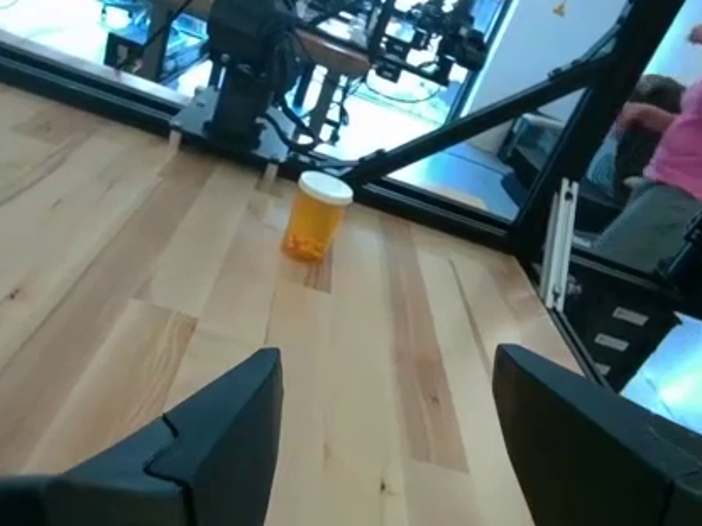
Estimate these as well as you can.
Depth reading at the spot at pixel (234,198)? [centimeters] Approximately 52.0 cm.
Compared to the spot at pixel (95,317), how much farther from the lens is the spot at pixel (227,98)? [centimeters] Approximately 26.8 cm.
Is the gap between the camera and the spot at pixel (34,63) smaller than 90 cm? Yes.
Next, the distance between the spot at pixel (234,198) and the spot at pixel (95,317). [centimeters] Approximately 23.0 cm.
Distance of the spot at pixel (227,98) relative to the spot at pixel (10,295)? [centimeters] Approximately 34.3 cm.
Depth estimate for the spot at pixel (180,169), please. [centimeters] Approximately 52.9 cm.
